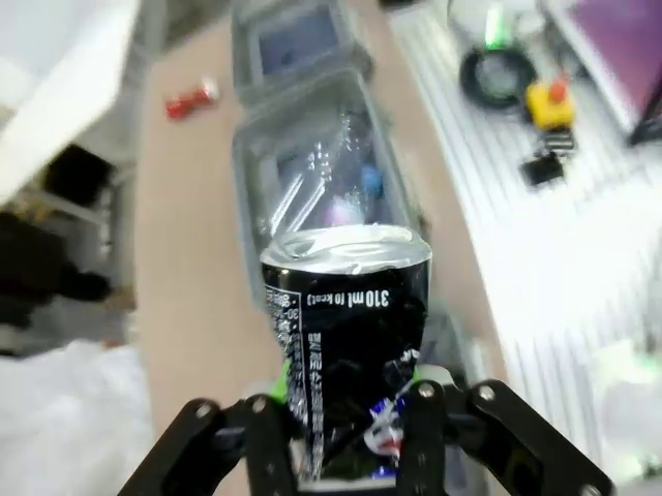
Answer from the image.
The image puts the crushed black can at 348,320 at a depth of 10 centimetres.
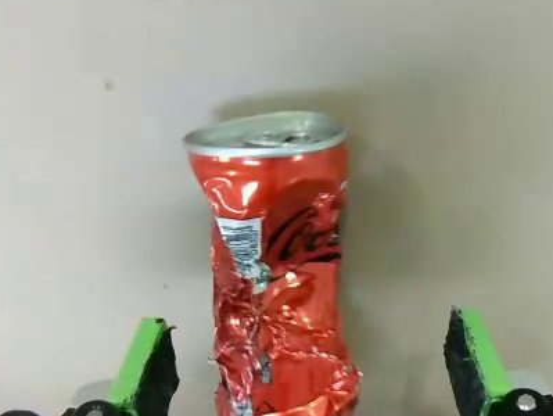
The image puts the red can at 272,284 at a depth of 16 centimetres.
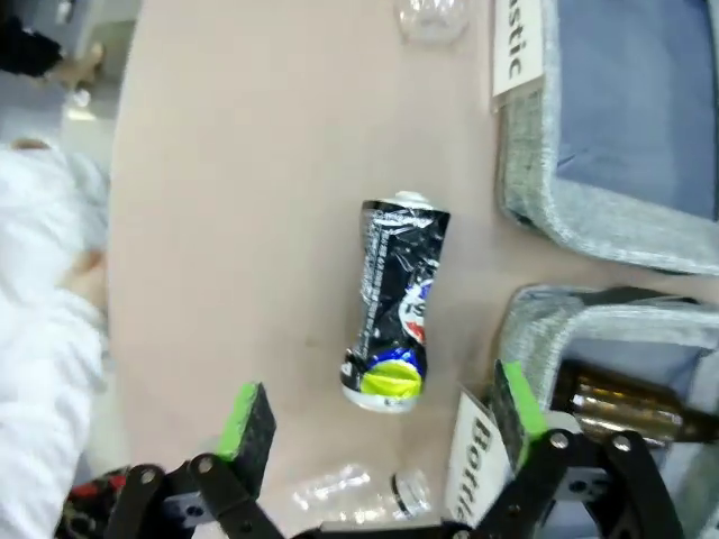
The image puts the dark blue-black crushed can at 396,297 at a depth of 24 centimetres.
